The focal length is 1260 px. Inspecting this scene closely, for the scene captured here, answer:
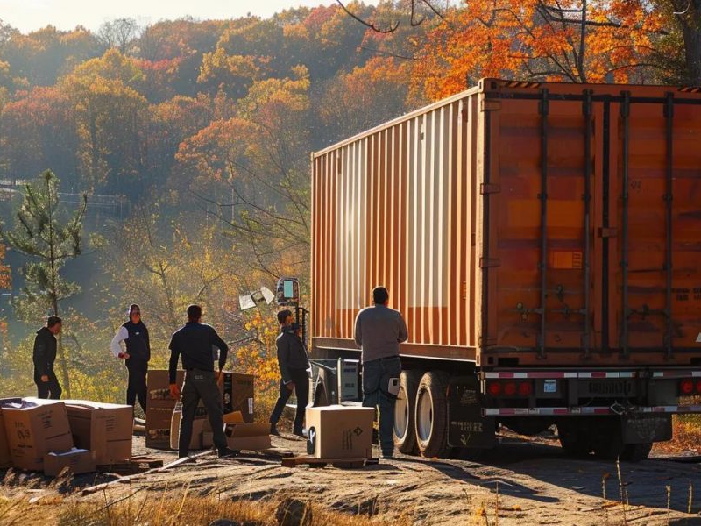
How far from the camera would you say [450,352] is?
1376cm

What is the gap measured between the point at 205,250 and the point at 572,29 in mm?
26700

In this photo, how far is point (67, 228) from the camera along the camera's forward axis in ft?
134

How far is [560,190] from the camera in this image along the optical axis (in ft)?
42.5

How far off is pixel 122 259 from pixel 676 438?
127 ft

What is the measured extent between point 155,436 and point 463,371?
452 cm

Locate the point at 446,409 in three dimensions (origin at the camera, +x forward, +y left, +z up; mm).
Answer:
(14132, -1075, -1645)

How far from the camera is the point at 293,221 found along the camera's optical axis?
38318 mm

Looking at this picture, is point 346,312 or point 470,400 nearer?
point 470,400

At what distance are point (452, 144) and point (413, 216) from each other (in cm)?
162

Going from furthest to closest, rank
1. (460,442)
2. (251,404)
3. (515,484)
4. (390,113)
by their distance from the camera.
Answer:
(390,113), (251,404), (460,442), (515,484)

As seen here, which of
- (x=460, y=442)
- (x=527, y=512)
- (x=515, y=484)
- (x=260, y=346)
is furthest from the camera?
(x=260, y=346)

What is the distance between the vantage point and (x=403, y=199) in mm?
15515

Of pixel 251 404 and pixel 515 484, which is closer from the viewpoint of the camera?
pixel 515 484

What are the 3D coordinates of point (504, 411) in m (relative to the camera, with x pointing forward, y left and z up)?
(12.86, -1.57, -1.51)

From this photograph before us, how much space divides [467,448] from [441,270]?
2242 millimetres

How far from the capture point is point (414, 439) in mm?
15009

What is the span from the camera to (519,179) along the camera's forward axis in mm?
12847

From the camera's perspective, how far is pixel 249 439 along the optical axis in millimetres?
15152

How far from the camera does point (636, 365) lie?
519 inches

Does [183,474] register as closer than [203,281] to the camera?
Yes

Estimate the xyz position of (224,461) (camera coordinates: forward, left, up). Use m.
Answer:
(13.85, 1.39, -2.19)

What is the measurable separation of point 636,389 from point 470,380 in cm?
182
